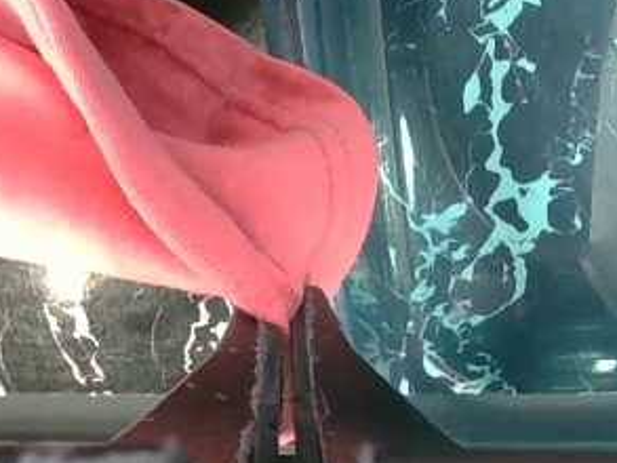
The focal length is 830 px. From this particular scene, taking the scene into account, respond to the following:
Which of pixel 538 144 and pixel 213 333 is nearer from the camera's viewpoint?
pixel 538 144

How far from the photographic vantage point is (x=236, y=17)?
0.314 meters

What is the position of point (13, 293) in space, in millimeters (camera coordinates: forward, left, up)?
(366, 131, -28)

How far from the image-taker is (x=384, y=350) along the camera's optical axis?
37.1cm

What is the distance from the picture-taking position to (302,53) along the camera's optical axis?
31.9 cm

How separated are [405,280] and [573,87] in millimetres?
106

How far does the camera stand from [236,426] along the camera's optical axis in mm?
86

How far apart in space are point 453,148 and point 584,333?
0.105m

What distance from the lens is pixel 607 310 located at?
0.360m

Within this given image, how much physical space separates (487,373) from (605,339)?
0.053 metres

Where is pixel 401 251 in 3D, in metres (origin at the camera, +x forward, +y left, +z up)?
(0.352, -0.039, -0.008)

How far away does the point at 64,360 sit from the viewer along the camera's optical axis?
38.0 cm

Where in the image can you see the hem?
(247, 188)

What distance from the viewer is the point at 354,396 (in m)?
0.095

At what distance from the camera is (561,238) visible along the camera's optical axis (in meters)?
0.347

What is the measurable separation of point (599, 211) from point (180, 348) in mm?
191

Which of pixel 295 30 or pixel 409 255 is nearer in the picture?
pixel 295 30

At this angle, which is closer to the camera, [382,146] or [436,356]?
[382,146]
